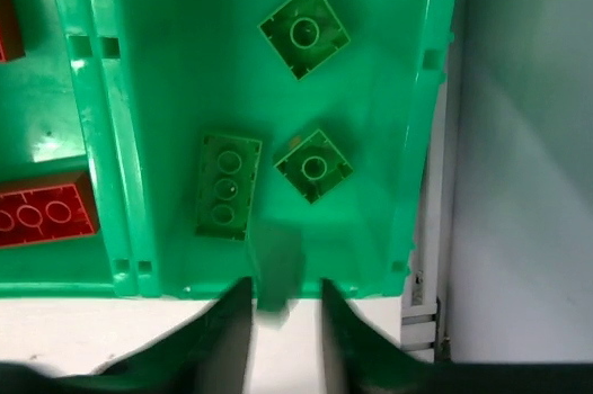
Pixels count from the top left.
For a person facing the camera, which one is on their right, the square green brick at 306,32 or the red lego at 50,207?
the red lego

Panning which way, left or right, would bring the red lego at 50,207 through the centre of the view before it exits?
left

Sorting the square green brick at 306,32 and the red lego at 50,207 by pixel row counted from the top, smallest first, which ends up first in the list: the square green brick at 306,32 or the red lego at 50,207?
the square green brick

